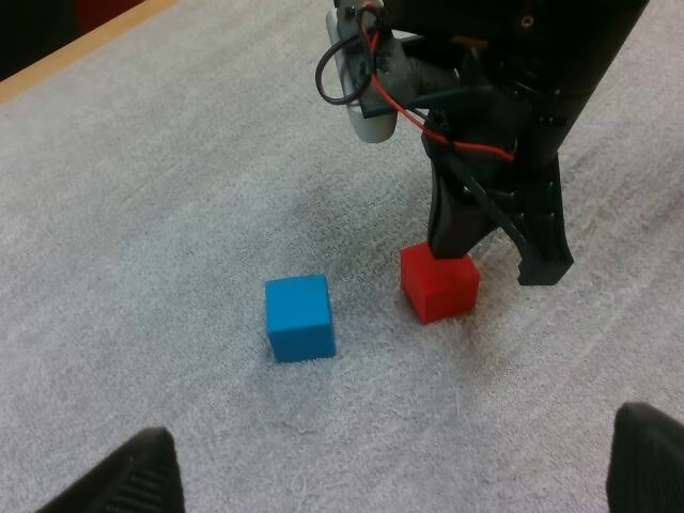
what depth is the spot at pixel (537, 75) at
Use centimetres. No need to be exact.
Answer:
28 centimetres
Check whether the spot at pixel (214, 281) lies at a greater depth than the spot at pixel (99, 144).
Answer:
no
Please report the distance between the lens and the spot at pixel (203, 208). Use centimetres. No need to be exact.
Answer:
53 centimetres
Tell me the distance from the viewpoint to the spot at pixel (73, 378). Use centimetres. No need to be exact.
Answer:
45 centimetres
